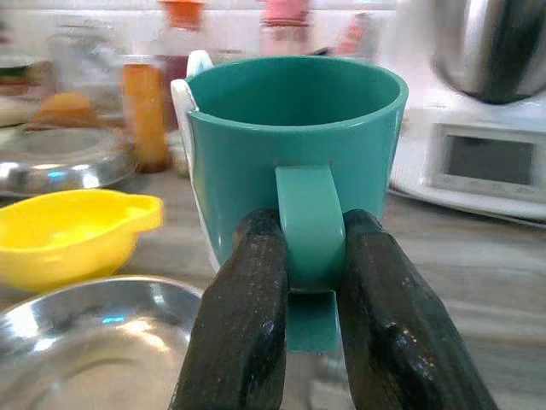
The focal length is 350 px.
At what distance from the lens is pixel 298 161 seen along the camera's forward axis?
0.09m

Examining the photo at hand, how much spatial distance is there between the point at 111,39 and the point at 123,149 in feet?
1.48

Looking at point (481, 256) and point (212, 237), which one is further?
point (481, 256)

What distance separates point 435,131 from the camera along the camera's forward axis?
1.402 ft

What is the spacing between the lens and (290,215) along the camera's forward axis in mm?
79

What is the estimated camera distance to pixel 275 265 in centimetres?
6.8

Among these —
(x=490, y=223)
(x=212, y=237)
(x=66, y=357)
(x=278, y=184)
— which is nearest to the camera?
(x=278, y=184)

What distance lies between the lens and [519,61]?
0.35 metres

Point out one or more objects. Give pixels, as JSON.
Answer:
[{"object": "mug", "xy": [291, 120]}]

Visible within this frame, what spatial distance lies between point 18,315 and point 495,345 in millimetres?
296

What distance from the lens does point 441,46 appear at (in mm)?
469

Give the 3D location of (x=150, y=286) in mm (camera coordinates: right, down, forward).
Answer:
(-81, 59, 230)

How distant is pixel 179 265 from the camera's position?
29.6 cm

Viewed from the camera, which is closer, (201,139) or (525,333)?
(201,139)

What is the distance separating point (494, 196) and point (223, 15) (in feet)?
1.96

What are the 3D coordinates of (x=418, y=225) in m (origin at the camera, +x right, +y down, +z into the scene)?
(0.161, 0.030, 0.378)

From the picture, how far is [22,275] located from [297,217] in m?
0.23

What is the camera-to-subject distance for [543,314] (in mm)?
252
